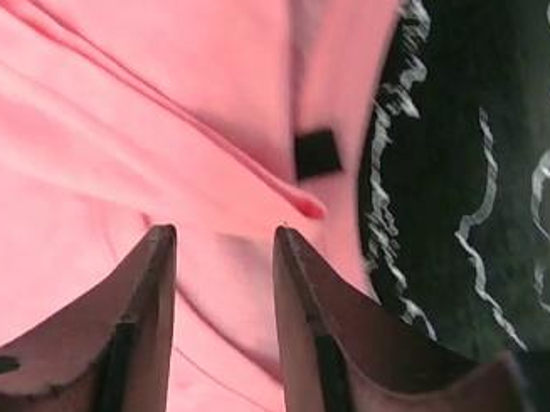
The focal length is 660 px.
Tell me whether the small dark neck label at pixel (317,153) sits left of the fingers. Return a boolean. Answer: False
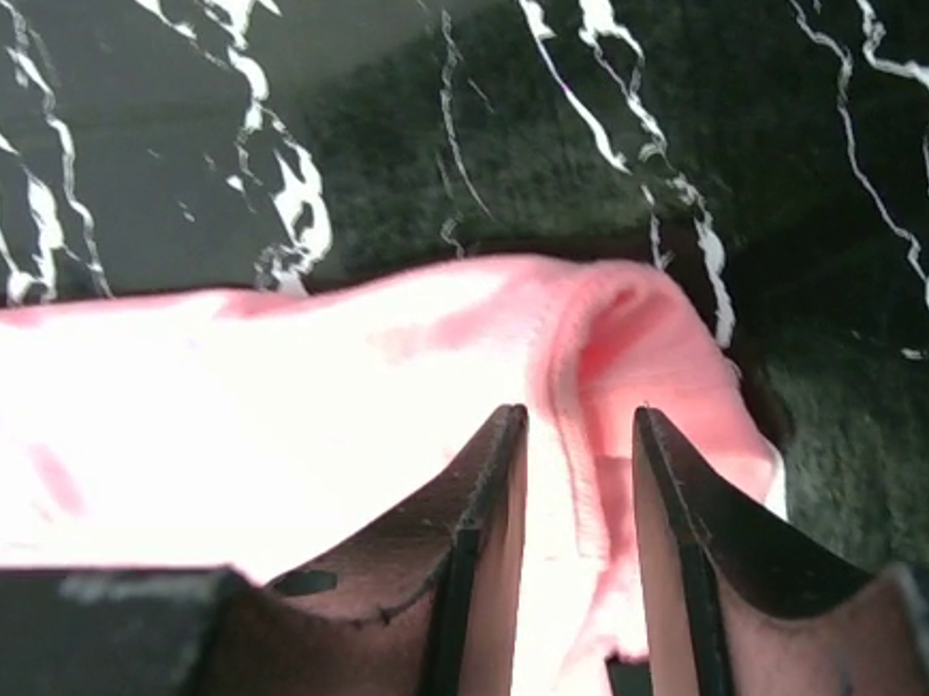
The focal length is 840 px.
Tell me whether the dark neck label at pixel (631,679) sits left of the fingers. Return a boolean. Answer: False
